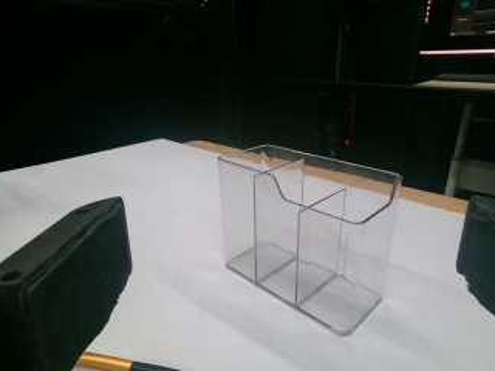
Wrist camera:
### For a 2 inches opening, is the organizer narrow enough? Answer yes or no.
no

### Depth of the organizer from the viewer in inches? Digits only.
8.6

